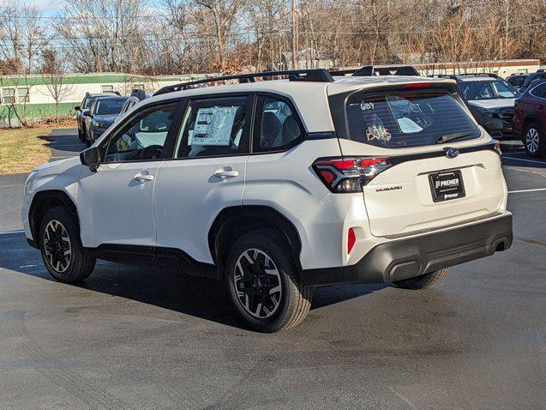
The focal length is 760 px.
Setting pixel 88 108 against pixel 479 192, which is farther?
pixel 88 108

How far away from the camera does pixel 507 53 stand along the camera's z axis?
160ft

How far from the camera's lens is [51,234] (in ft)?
24.1

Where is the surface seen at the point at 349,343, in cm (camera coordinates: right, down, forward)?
(52, 95, 520)

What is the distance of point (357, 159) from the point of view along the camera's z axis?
4.93m

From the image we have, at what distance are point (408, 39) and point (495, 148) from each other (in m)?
66.5

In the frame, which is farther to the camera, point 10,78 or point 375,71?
point 10,78

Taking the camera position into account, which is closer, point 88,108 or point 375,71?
point 375,71

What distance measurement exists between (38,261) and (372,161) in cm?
487

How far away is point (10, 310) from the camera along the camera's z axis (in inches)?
251

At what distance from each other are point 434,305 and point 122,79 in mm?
55523

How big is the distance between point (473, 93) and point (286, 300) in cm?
1791

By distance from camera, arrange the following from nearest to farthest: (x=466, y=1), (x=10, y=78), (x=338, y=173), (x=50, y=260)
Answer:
(x=338, y=173), (x=50, y=260), (x=10, y=78), (x=466, y=1)

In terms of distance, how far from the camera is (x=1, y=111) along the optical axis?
54395mm

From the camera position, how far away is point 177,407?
13.7ft

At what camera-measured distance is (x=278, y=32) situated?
74188 millimetres

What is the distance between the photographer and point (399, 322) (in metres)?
5.63

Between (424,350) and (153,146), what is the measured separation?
2.86 meters

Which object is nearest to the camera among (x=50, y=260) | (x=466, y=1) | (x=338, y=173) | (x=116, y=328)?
(x=338, y=173)

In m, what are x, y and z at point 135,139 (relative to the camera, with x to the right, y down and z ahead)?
(-1.21, -0.57, 6.60)

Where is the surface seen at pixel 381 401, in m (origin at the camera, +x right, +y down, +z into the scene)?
(0.60, 1.08, 4.15)

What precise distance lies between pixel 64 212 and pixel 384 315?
10.6ft

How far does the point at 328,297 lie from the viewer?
647cm
